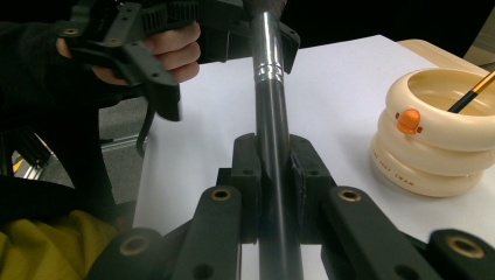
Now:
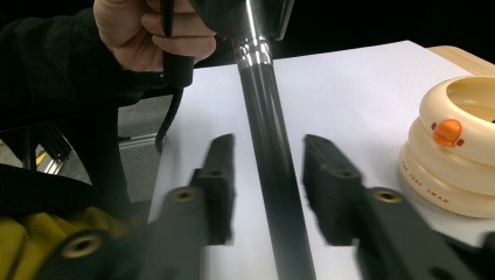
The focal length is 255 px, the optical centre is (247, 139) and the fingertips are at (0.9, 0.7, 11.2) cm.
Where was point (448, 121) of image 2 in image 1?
[409, 111]
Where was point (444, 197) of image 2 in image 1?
[409, 180]
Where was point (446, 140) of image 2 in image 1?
[408, 128]
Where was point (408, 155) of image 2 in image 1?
[377, 144]
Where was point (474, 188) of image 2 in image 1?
[434, 170]
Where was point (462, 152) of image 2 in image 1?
[422, 138]
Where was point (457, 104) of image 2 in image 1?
[416, 95]
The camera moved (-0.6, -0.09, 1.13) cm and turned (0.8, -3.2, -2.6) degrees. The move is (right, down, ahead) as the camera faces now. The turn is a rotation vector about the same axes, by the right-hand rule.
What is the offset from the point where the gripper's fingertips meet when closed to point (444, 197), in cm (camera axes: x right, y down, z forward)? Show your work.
Match in image 1: (409, 180)
Lens distortion: small
Without the rotation = (409, 180) rotated by (-0.8, 3.2, 2.6) degrees = (428, 193)
Shift in x = 428 − 444 = -16 px
Pixels from centre = 428 − 247 = 181 px
Depth = (focal length × move right − pixels from centre × move ahead) / shift = (255 × (-0.6) − 181 × 1.13) / (-16) = (-153 − 204.53) / (-16) = -357.53 / (-16) = 22.3 cm
Right of the camera ≈ 17.4 cm
Down from the camera ≈ 5.2 cm
From the fingertips = (right, down, depth) − fingertips = (17.4, 5.2, 22.3) − (0.9, 0.7, 11.2) = (16.5, 4.5, 11.1) cm
Between the fingers? no
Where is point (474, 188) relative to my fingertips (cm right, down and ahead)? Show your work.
Match in image 1: (434, 170)
Lens distortion: small
Without the rotation = (434, 170) rotated by (-0.8, 3.2, 2.6) degrees = (455, 184)
Shift in x = 455 − 474 = -19 px
Pixels from centre = 455 − 247 = 208 px
Depth = (focal length × move right − pixels from centre × move ahead) / shift = (255 × (-0.6) − 208 × 1.13) / (-19) = (-153 − 235.04) / (-19) = -388.04 / (-19) = 20.4 cm
Right of the camera ≈ 18.4 cm
Down from the camera ≈ 4.0 cm
From the fingertips = (right, down, depth) − fingertips = (18.4, 4.0, 20.4) − (0.9, 0.7, 11.2) = (17.5, 3.3, 9.2) cm
Between the fingers? no
